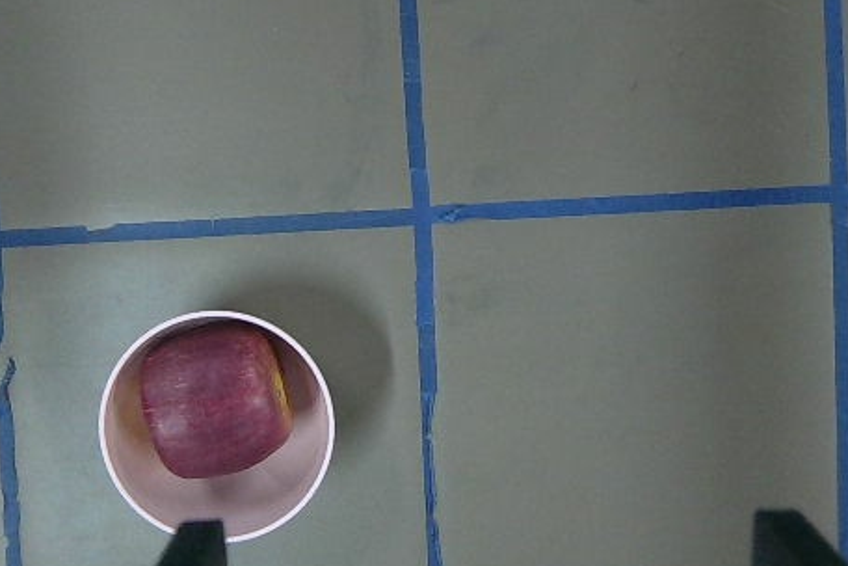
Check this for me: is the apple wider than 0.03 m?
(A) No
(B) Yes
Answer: B
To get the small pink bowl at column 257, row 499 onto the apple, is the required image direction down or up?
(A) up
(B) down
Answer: A
